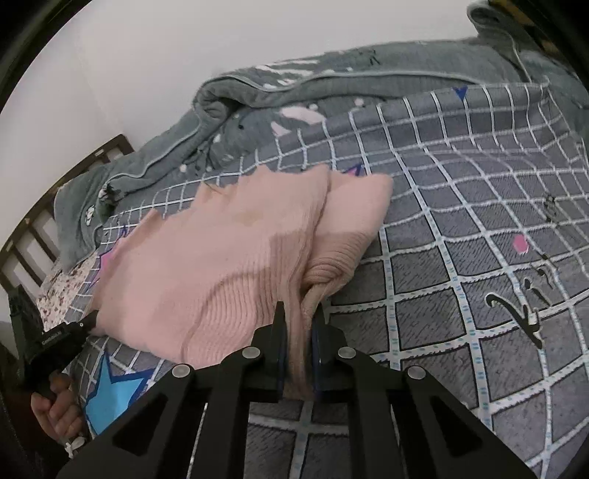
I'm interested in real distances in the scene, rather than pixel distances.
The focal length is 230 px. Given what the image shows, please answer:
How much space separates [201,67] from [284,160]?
0.677 m

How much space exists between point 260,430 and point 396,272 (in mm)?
125

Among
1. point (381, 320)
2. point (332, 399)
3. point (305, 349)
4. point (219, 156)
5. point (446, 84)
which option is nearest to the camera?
point (332, 399)

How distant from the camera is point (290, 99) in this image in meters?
0.325

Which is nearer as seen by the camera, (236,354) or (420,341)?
(236,354)

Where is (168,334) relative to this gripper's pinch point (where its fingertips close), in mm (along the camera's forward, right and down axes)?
(1, -91, 20)

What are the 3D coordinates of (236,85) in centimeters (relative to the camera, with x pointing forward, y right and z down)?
(32.6, -11.5, -30.6)

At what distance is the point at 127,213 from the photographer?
0.419 metres

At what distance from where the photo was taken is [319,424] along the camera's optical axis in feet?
0.276

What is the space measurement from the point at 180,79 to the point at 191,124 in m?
0.500

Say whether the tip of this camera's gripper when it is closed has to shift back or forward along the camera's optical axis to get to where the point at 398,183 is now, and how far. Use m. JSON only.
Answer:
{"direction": "forward", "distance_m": 0.081}

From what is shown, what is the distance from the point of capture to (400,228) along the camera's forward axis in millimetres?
167

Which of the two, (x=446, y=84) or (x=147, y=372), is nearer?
(x=147, y=372)

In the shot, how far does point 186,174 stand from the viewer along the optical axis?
41.7 centimetres

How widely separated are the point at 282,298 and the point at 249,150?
33.3 cm

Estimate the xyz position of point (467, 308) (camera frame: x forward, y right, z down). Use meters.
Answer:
(0.095, 0.091, 0.031)

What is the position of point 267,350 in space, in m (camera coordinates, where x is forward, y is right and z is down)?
(0.080, -0.012, 0.037)

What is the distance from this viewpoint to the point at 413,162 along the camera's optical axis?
0.226 m

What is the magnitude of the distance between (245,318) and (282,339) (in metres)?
0.042

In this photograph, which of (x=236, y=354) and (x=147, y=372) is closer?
(x=236, y=354)

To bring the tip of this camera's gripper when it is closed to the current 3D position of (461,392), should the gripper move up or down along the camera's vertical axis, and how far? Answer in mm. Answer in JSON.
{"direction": "down", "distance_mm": 27}

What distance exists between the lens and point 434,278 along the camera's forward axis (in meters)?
0.121

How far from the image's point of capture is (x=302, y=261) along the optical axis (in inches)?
4.87

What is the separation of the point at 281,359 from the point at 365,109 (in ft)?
1.052

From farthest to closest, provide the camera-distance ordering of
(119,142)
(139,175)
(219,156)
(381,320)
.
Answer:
(119,142) → (139,175) → (219,156) → (381,320)

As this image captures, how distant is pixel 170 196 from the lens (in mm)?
398

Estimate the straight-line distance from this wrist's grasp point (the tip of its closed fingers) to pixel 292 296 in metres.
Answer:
0.023
